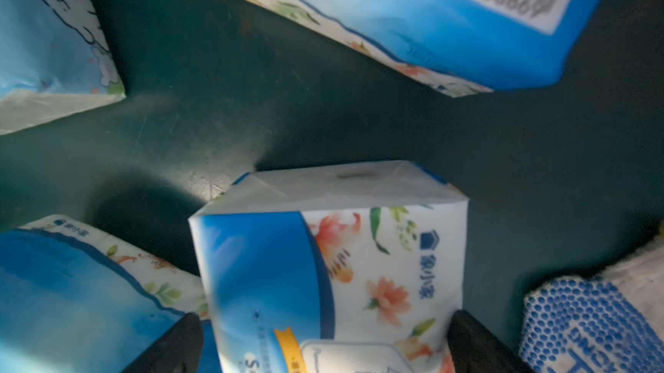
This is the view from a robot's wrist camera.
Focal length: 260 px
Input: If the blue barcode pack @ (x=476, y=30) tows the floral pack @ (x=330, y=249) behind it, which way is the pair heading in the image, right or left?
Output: Right
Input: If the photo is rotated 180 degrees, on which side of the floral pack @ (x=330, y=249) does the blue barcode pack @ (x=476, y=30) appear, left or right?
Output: Left
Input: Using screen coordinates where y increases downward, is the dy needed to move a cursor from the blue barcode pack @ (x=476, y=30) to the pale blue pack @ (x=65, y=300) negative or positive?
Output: Positive
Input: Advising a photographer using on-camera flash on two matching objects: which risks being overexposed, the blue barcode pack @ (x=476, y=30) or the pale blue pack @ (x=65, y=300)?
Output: The blue barcode pack
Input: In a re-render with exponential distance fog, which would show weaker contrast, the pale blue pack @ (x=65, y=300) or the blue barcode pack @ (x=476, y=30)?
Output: The pale blue pack
